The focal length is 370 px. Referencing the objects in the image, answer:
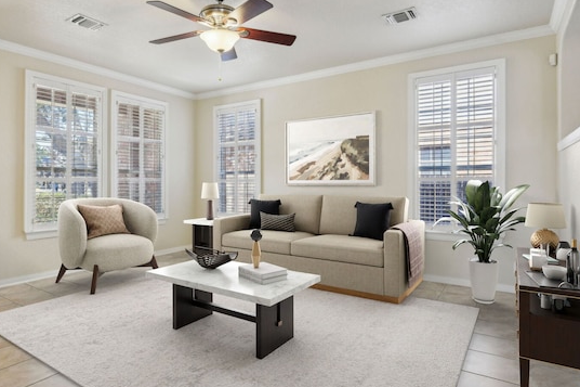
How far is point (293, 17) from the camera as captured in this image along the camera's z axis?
133 inches

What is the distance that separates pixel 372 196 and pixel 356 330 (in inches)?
78.0

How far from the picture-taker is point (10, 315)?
309 cm

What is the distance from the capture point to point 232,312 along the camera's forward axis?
265 centimetres

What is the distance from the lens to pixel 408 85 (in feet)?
14.5

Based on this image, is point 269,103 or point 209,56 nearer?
point 209,56

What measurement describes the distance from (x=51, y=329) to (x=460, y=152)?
4.21m

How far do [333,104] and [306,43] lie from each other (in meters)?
1.13

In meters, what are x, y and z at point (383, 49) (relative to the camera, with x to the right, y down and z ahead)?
(1.07, -1.65, 4.24)

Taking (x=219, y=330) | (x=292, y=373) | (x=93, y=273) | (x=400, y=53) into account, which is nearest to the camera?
(x=292, y=373)

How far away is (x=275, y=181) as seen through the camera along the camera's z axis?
555 cm

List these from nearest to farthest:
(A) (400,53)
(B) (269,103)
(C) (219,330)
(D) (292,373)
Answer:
1. (D) (292,373)
2. (C) (219,330)
3. (A) (400,53)
4. (B) (269,103)

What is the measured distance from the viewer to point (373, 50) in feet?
14.0

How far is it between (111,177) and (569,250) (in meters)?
5.00

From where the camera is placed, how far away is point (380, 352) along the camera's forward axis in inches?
99.2

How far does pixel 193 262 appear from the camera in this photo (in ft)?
10.3

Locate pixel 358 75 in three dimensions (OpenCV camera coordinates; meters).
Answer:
(0.88, -1.52, 4.79)

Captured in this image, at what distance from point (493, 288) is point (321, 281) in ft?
5.29

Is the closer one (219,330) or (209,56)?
(219,330)

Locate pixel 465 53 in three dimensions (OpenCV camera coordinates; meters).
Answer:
(1.93, -1.54, 4.12)

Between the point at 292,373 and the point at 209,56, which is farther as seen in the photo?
the point at 209,56

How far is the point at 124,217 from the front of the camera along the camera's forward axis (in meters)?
4.55

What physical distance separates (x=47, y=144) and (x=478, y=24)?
4.91m
